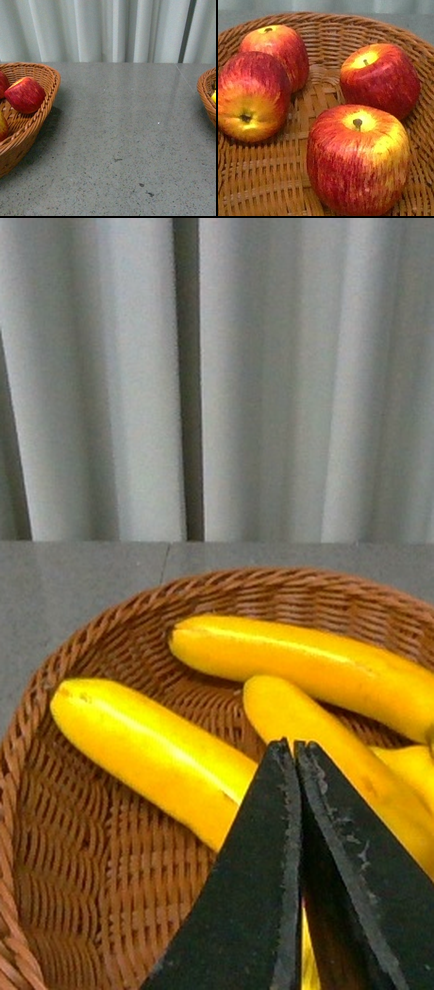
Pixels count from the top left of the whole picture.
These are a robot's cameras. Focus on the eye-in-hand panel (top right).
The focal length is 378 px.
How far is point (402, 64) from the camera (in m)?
0.32
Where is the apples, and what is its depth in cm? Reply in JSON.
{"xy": [357, 159], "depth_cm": 22.7}
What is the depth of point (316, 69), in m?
0.44
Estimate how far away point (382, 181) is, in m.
0.23
